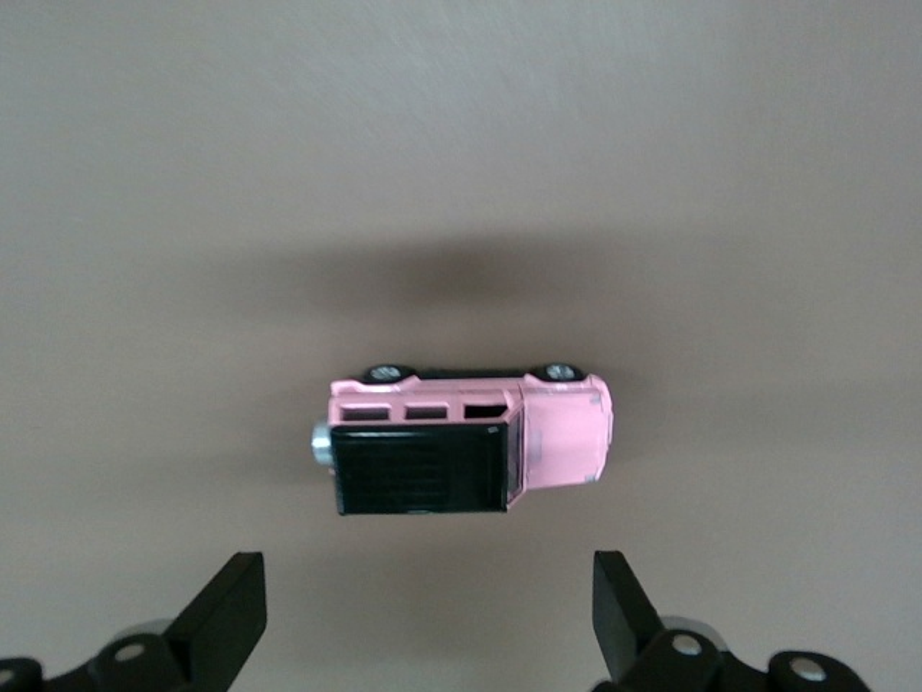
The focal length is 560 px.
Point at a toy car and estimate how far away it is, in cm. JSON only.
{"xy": [427, 440], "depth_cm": 21.8}
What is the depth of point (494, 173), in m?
0.235
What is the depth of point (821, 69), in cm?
22.2
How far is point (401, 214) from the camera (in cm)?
24.1
